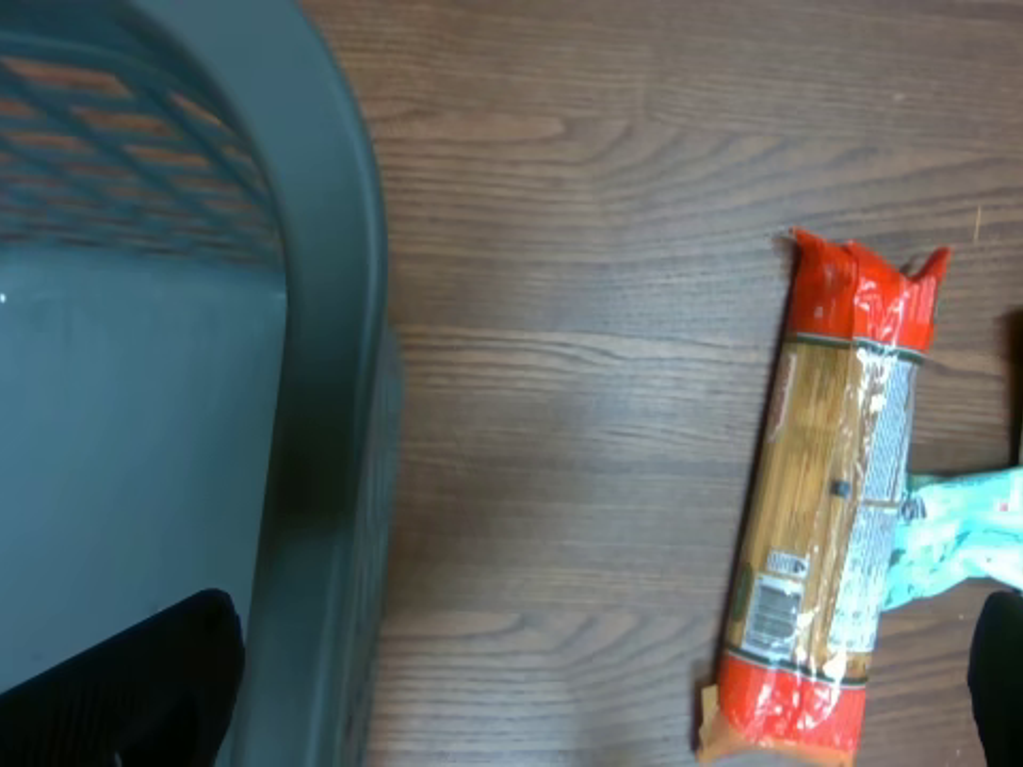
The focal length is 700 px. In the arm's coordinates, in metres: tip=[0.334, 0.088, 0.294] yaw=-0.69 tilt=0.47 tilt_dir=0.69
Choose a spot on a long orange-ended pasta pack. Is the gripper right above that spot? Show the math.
Long orange-ended pasta pack: pixel (785, 704)
Going straight down, the gripper lands at: (543, 446)
Offset right in the picture ~ 0.133 m
Offset up in the picture ~ -0.139 m
Picture right, in the arm's axes = (cos(yaw), sin(yaw)) = (cos(-0.69), sin(-0.69)) = (0.771, -0.637)
Picture up, in the arm's axes = (-sin(yaw), cos(yaw)) = (0.637, 0.771)
Move = offset right * picture right + offset up * picture up = 0.133 * (0.771, -0.637) + (-0.139) * (0.637, 0.771) = (0.014, -0.192) m
New position = tip + move = (0.334, 0.088) + (0.014, -0.192) = (0.348, -0.104) m
Length of the move = sqrt(0.014**2 + (-0.192)**2) = 0.193 m
Lined up (within 0.02 m)? 0.193 >= 0.02, so no
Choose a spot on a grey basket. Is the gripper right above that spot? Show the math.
Grey basket: pixel (158, 376)
Going straight down, the gripper lands at: (543, 446)
Offset right in the picture ~ -0.200 m
Offset up in the picture ~ 0.038 m
Picture right, in the arm's axes = (cos(yaw), sin(yaw)) = (cos(-0.69), sin(-0.69)) = (0.771, -0.637)
Picture up, in the arm's axes = (-sin(yaw), cos(yaw)) = (0.637, 0.771)
Move = offset right * picture right + offset up * picture up = -0.200 * (0.771, -0.637) + 0.038 * (0.637, 0.771) = (-0.130, 0.157) m
New position = tip + move = (0.334, 0.088) + (-0.130, 0.157) = (0.204, 0.245) m
Length of the move = sqrt((-0.130)**2 + 0.157**2) = 0.204 m
Lined up (within 0.02 m)? 0.204 >= 0.02, so no
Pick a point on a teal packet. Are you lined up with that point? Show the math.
Teal packet: pixel (998, 523)
Going straight down, the gripper lands at: (543, 446)
Offset right in the picture ~ 0.255 m
Offset up in the picture ~ -0.041 m
Picture right, in the arm's axes = (cos(yaw), sin(yaw)) = (cos(-0.69), sin(-0.69)) = (0.771, -0.637)
Picture up, in the arm's axes = (-sin(yaw), cos(yaw)) = (0.637, 0.771)
Move = offset right * picture right + offset up * picture up = 0.255 * (0.771, -0.637) + (-0.041) * (0.637, 0.771) = (0.170, -0.194) m
New position = tip + move = (0.334, 0.088) + (0.170, -0.194) = (0.504, -0.106) m
Length of the move = sqrt(0.170**2 + (-0.194)**2) = 0.258 m
Lined up (within 0.02 m)? 0.258 >= 0.02, so no
